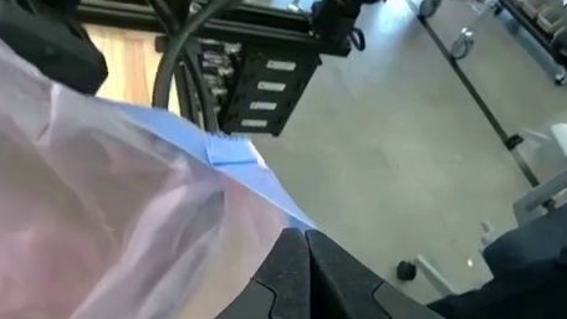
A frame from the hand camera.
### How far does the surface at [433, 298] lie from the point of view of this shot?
The camera is 1407mm from the surface at [433, 298].

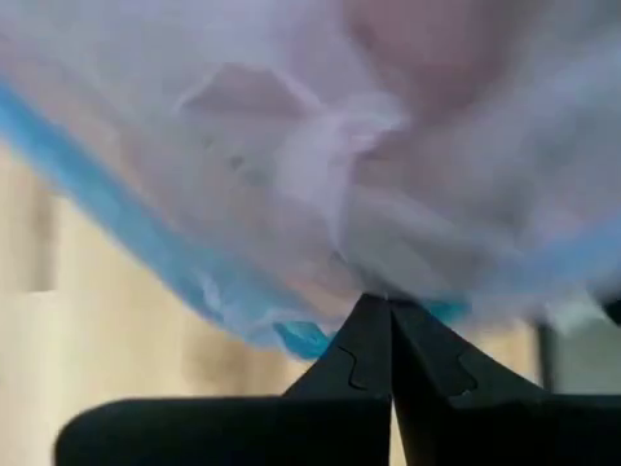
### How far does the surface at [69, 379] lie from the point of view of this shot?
The camera is 306mm from the surface at [69, 379].

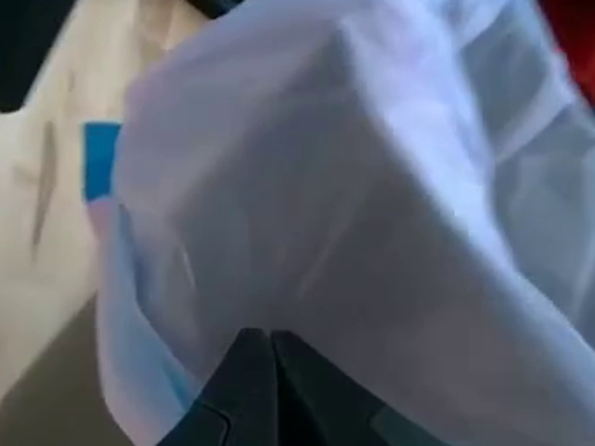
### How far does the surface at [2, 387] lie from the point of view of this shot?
The camera is 247mm from the surface at [2, 387].

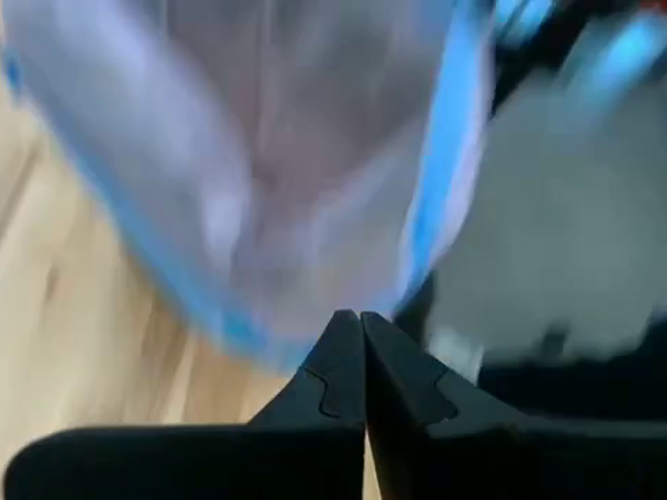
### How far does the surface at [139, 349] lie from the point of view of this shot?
The camera is 370mm from the surface at [139, 349].

